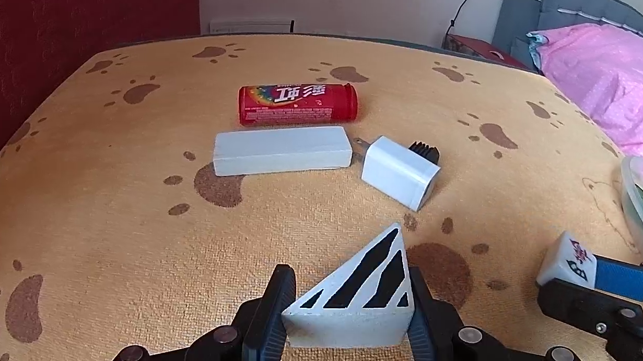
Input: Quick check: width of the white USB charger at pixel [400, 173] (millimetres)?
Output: 32 mm.
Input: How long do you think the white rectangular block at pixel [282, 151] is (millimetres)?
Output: 91 mm.
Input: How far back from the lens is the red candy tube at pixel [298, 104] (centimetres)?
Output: 23 cm.
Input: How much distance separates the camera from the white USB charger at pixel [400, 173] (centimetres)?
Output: 19 cm.
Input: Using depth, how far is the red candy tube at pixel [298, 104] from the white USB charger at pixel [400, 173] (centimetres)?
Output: 10 cm.
